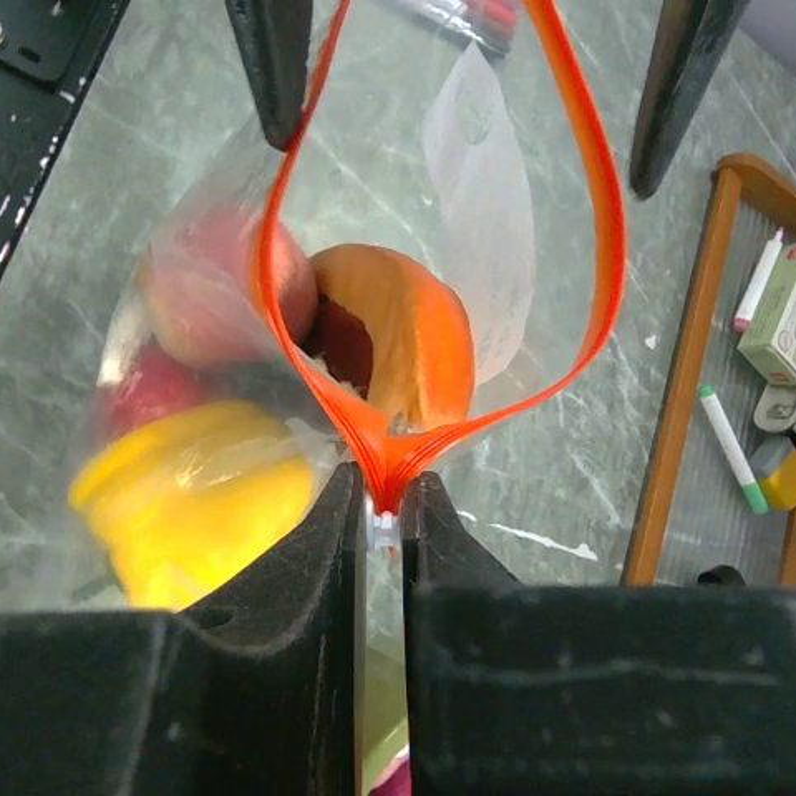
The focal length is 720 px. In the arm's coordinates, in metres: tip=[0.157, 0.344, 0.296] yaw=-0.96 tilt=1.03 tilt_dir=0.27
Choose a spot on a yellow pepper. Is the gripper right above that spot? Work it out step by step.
Yellow pepper: at (191, 493)
Where the gripper would land: (167, 462)
Offset right in the picture ≈ -0.016 m (measured parallel to the ground, though from here the point appears right of the landing spot)
Offset up in the picture ≈ -0.009 m
Picture right, in the arm's axes = (cos(yaw), sin(yaw)) = (cos(-0.96), sin(-0.96)) = (0.574, -0.819)
Picture up, in the arm's axes = (-sin(yaw), cos(yaw)) = (0.819, 0.574)
Move = offset right · picture right + offset up · picture up = -0.016 · (0.574, -0.819) + (-0.009) · (0.819, 0.574) = (-0.017, 0.008) m
Target = tip + move = (0.157, 0.344) + (-0.017, 0.008) = (0.140, 0.352) m
Length of the move = √((-0.017)² + 0.008²) = 0.019 m
Lined up (within 0.02 m)? 0.019 < 0.02, so yes
